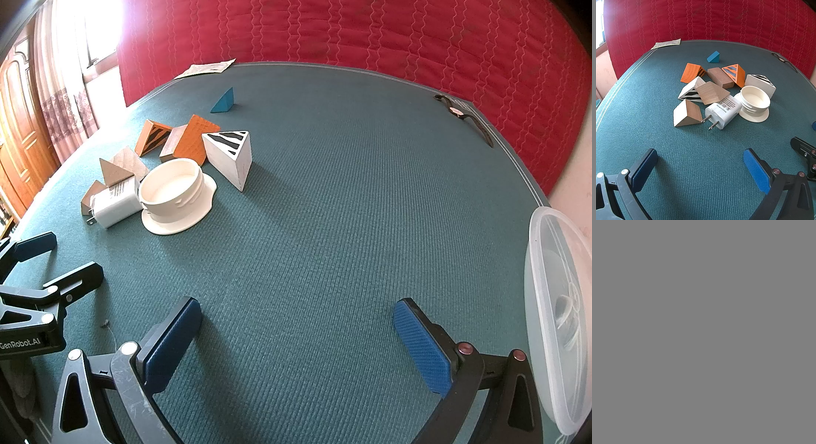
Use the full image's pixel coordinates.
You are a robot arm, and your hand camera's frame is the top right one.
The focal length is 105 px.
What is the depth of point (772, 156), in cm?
10.5
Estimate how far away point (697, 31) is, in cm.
42.1
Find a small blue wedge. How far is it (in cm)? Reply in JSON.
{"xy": [713, 57], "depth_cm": 23.9}
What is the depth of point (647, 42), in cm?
44.4
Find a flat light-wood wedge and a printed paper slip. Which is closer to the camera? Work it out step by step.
Flat light-wood wedge: at (711, 92), depth: about 12.8 cm
Printed paper slip: at (666, 44), depth: about 39.2 cm
Comparison: 12.8 < 39.2
Closer to the camera: flat light-wood wedge
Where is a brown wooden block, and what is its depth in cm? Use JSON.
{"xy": [720, 79], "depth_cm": 17.5}
